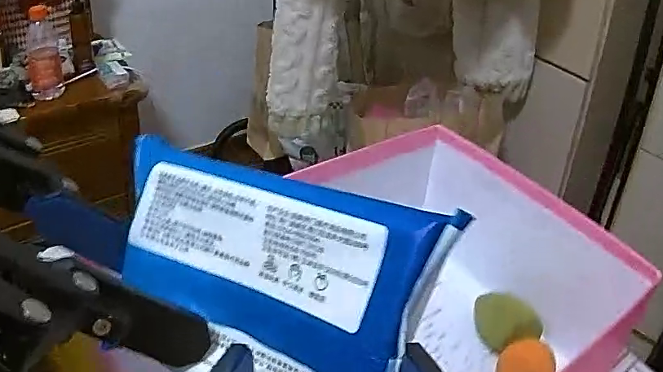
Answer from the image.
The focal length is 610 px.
(1) Were the orange sponge at (527, 361) exchanged with an item placed at the very middle of the picture, in which direction, left or right, would the orange sponge at (527, 361) be carried?
Solution: left
(2) Which direction, right or left, would a camera pan that heads away from the orange sponge at (527, 361)?
Solution: left
(3) After a top-bottom mirror of this image, would the green sponge at (504, 317) sit in the left or right half?
Solution: right
